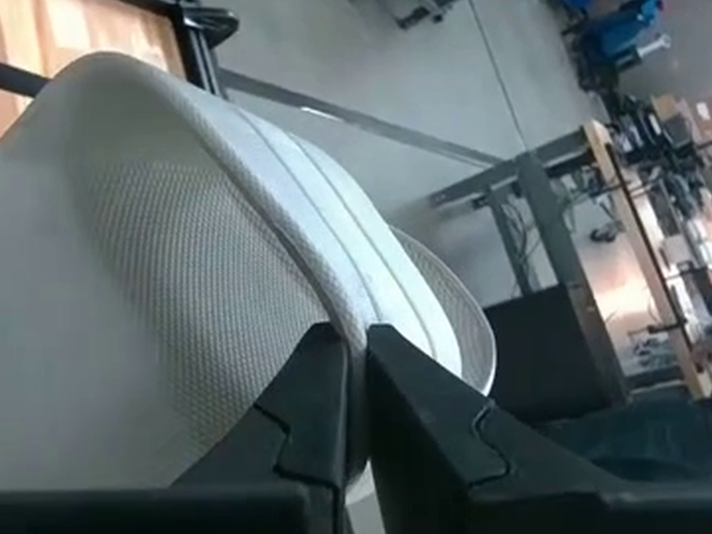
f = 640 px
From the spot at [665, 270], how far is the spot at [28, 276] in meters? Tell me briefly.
roughly 3.28 metres
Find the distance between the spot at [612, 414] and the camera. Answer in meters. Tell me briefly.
Roughly 2.74 metres.
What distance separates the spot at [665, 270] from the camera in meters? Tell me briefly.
Approximately 3.06 metres.
